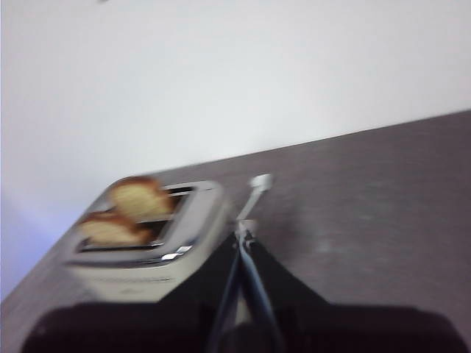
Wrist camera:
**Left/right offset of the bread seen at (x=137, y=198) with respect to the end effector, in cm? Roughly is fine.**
Probably 15 cm left.

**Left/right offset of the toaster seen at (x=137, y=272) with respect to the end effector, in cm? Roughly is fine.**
Probably 13 cm left.

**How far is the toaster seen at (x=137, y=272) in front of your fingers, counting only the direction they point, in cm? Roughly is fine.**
22 cm more.

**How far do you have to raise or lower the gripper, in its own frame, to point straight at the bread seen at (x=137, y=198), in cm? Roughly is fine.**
It's 14 cm down in the gripper's frame.

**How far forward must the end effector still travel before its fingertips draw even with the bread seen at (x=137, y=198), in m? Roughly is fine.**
0.33 m along the approach axis.

